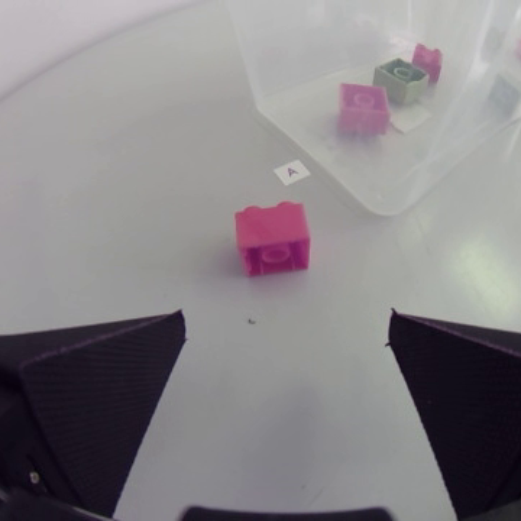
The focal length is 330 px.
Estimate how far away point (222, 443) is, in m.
0.123
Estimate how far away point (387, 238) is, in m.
0.174
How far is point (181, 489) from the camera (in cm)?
11.1
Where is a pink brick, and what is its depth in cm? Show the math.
Location: (272, 230)
Opposite edges: (238, 243), (308, 233)
Size in pixels = √((308 - 238)² + (243 - 233)²) = 71 px
Physical size ≈ 3.1 cm
Distance from the camera = focal length · physical size / size in pixels = 330 · 3.1 / 71 = 14.4 cm
